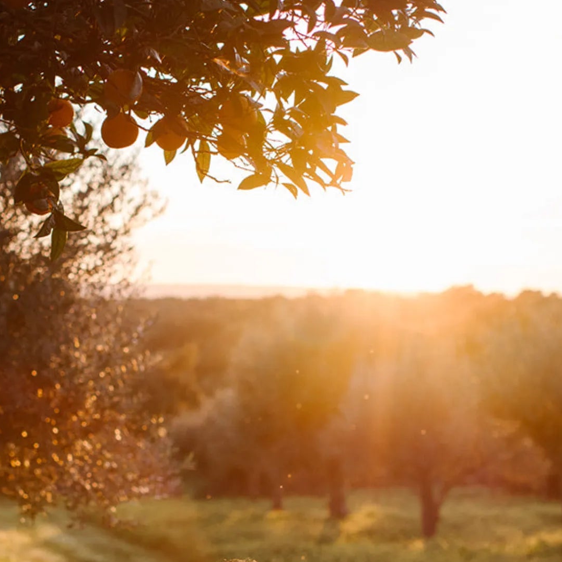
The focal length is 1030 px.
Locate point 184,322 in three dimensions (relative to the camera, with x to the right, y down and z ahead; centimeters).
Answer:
(-702, 295, 7440)

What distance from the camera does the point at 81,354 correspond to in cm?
1277

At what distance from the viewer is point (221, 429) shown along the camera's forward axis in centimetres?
4310

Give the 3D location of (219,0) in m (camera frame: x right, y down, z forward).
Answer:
(-0.21, -0.95, 3.43)

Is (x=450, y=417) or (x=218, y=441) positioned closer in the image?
(x=450, y=417)

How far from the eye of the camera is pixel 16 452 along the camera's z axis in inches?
491

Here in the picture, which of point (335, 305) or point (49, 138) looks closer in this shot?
point (49, 138)

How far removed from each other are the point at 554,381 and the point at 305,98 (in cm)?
2873

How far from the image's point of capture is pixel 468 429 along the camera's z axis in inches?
1355

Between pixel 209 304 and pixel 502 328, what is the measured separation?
1817 inches

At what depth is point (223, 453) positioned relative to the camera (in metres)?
43.3

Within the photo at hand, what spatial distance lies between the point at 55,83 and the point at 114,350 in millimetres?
9304

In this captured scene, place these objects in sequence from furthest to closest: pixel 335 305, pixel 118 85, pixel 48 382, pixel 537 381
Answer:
pixel 335 305 > pixel 537 381 > pixel 48 382 > pixel 118 85

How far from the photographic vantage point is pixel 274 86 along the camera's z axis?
410 centimetres

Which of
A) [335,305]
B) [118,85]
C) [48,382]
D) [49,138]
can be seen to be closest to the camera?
[118,85]

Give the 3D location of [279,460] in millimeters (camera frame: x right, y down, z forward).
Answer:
(-114, 7030, 41296)

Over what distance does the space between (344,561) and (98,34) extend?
2426 cm

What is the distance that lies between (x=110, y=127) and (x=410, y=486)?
40.9m

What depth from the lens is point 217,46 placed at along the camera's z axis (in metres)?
3.91

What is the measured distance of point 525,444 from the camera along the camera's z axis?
122ft

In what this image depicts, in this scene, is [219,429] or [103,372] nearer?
[103,372]

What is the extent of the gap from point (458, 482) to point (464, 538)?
13.9 feet

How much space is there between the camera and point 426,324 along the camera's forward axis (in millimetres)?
37231
